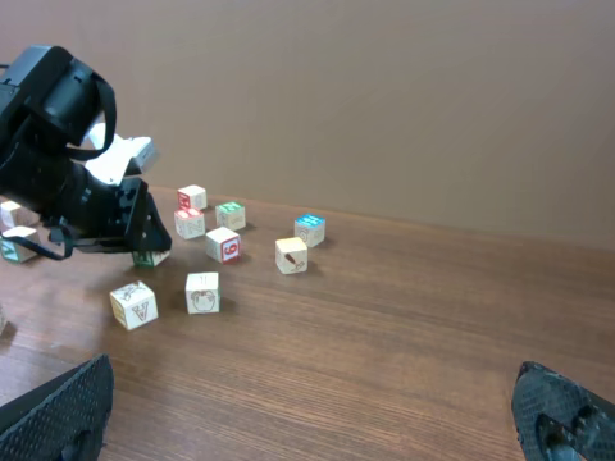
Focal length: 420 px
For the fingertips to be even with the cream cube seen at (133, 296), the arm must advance twenty-five centimetres.
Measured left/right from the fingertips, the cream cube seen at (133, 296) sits seventeen centimetres left.
